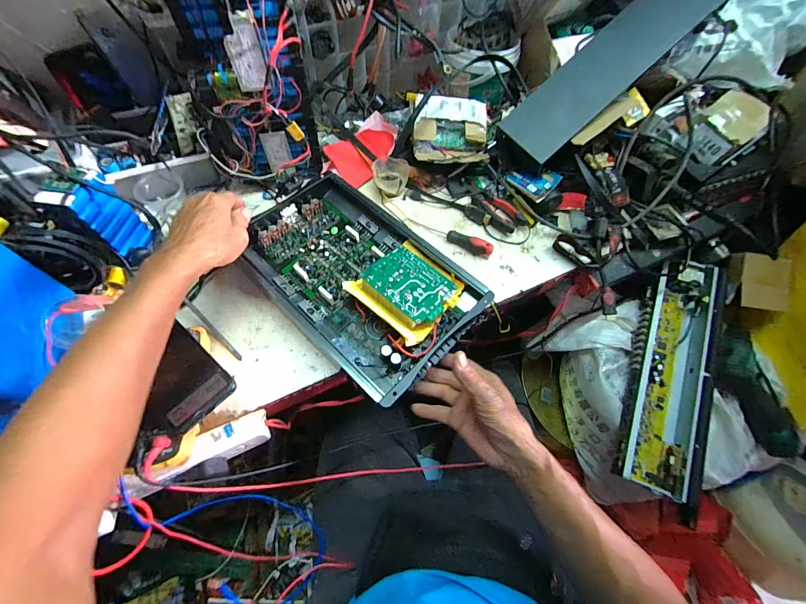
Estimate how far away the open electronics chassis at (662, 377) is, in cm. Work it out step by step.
Opposite edges: (714, 265), (682, 522)
Physical span ≈ 45.6 cm
Span in pixels = sqrt((714 - 682)^2 + (522 - 265)^2) = 259 px
Focal length ≈ 340 px
Depth = focal length * physical span / span in pixels = 340 * 45.6 / 259 = 59.9 cm
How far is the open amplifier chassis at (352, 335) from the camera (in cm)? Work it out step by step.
Opposite edges: (278, 203), (442, 358)
Physical span ≈ 33.0 cm
Span in pixels = sqrt((442 - 278)^2 + (358 - 203)^2) = 226 px
Depth = focal length * physical span / span in pixels = 340 * 33.0 / 226 = 49.6 cm
